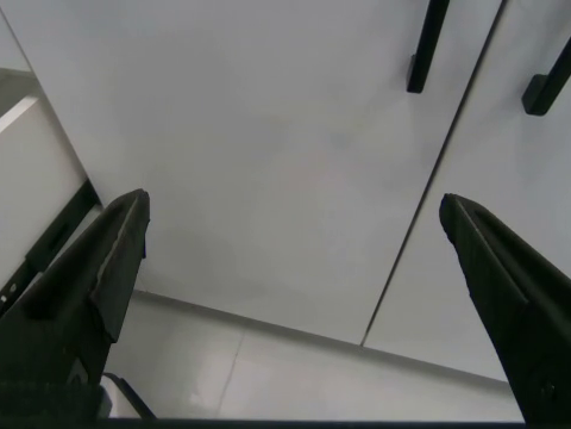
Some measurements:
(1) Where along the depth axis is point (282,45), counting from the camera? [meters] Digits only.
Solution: 0.278
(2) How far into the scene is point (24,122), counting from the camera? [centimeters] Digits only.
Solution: 39.5
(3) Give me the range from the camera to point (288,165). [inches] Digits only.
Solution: 14.2
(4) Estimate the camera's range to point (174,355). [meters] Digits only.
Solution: 0.666
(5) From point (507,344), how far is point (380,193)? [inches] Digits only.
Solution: 10.7
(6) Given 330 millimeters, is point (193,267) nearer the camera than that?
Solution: No
